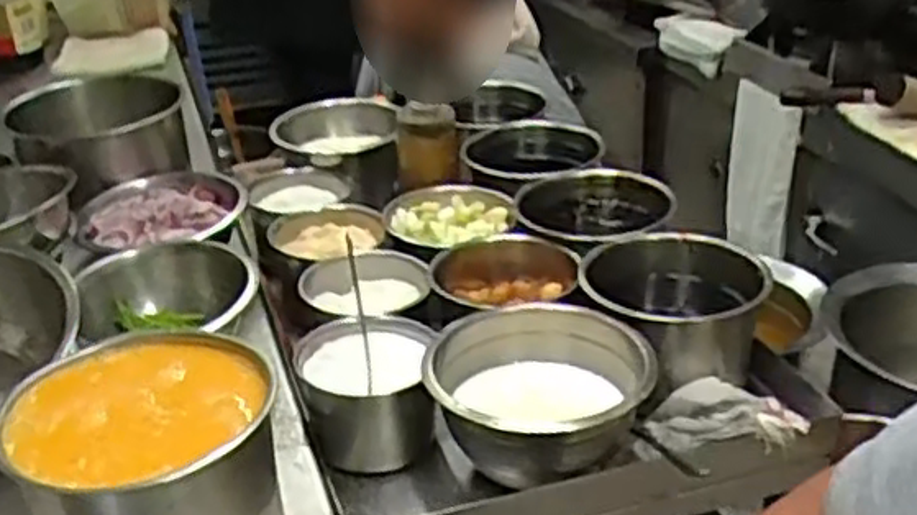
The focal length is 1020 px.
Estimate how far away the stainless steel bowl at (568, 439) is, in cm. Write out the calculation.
Edge pixels: (422, 371), (658, 371)
Real size ≈ 18.6 cm
Size in pixels = 658 - 422 = 236 px
Distance from the camera = focal length × real size / size in pixels = 1020 × 18.6 / 236 = 80.4 cm
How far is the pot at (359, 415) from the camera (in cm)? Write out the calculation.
Edge pixels: (366, 316), (366, 474)
Real size ≈ 13.2 cm
Size in pixels = 474 - 316 = 158 px
Distance from the camera = focal length × real size / size in pixels = 1020 × 13.2 / 158 = 85.2 cm
